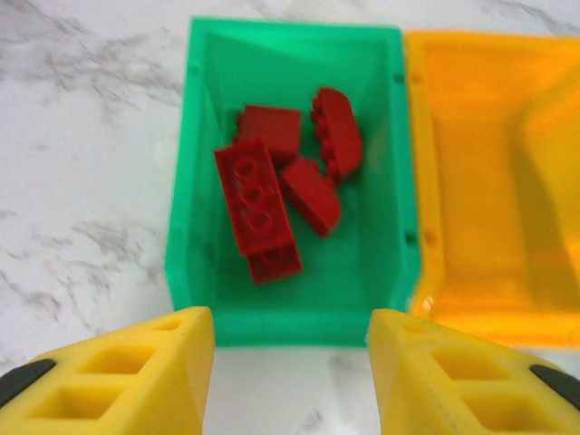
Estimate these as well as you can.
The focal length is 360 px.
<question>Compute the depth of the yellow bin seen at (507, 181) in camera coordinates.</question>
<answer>It's about 26.4 centimetres away.</answer>
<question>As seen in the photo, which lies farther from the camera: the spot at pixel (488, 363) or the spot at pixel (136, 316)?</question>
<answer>That's the spot at pixel (136, 316).</answer>
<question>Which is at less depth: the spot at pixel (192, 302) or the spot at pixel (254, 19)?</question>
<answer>the spot at pixel (192, 302)</answer>
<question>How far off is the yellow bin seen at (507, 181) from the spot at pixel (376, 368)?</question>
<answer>Just about 23.4 centimetres.</answer>
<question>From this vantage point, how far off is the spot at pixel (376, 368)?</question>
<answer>About 9.0 centimetres from the camera.</answer>
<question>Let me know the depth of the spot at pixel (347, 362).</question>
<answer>Around 23.0 centimetres.</answer>
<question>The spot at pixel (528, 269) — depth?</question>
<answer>Approximately 24.7 centimetres.</answer>
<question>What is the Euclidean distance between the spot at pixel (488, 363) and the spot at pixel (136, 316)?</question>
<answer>Around 21.6 centimetres.</answer>
